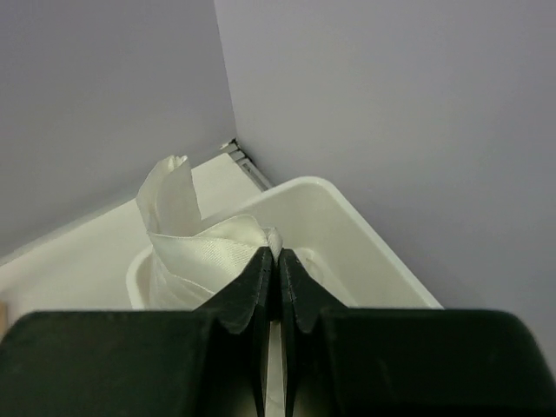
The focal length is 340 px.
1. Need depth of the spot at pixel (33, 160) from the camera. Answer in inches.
About 21.4 inches.
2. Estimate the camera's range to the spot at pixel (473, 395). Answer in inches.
It's 1.1 inches away.
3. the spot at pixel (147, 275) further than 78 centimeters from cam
no
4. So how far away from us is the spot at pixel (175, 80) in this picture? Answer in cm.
I'd say 59.5 centimeters.
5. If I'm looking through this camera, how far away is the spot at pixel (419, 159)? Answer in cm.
Depth: 36.4 centimeters.
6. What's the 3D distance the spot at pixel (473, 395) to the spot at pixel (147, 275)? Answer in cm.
It's about 41.2 centimeters.
